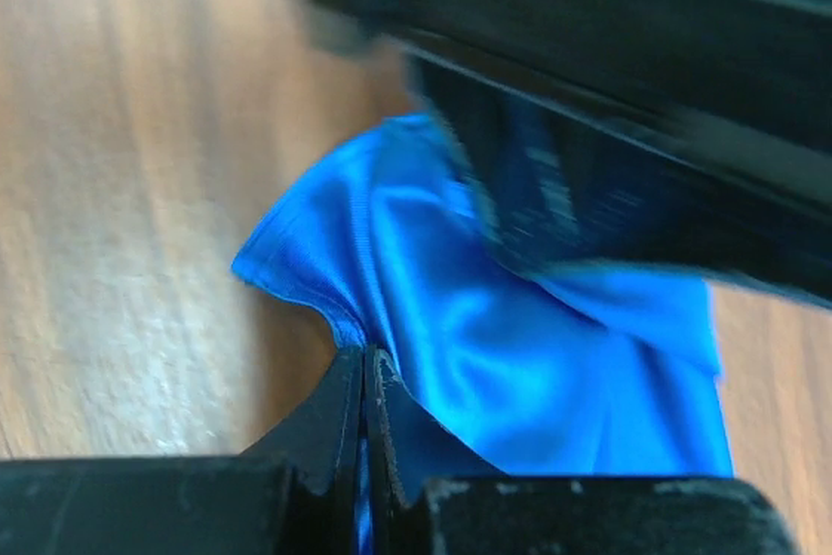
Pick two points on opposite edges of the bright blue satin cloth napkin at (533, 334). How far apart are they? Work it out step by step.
Physical span ≈ 14.7 cm
Edge pixels: (290, 190), (728, 449)
Apparent span = √((728 − 290)² + (449 − 190)²) = 509 px
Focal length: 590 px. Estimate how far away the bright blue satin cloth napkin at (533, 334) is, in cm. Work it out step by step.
Depth = focal length × physical span ÷ apparent span = 590 × 14.7 ÷ 509 = 17.0 cm
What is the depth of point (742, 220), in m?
0.077
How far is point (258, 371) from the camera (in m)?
0.156
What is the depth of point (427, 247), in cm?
15.1
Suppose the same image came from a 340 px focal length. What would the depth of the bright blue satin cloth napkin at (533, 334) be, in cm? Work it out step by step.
Depth = focal length × physical span ÷ apparent span = 340 × 14.7 ÷ 509 = 9.8 cm
